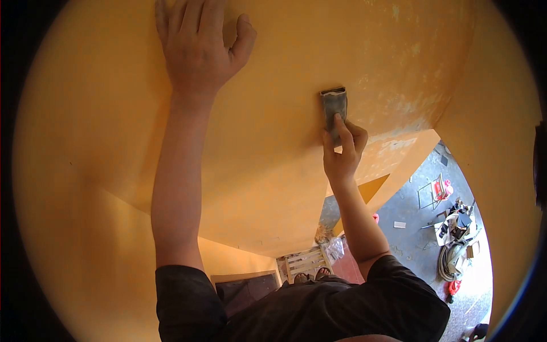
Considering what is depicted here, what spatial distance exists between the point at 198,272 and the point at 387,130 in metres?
0.51

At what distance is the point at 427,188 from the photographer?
9.705 feet

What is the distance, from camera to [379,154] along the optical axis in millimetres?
593

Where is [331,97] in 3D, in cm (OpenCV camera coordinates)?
(7.9, -10.8, 24.8)

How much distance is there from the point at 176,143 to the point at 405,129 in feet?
1.78

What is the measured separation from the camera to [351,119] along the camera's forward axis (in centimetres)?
31.7

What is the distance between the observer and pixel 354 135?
29.7 centimetres

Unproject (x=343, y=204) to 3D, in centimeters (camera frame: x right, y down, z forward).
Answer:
(13.1, 7.8, 34.1)

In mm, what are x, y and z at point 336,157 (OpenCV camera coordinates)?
(105, -18, 316)

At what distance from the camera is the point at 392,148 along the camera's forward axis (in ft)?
1.91

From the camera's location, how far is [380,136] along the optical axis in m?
0.40

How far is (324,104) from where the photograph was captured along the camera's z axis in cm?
26.0

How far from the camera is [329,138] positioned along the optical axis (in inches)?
12.58

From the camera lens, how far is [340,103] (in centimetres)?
26.3
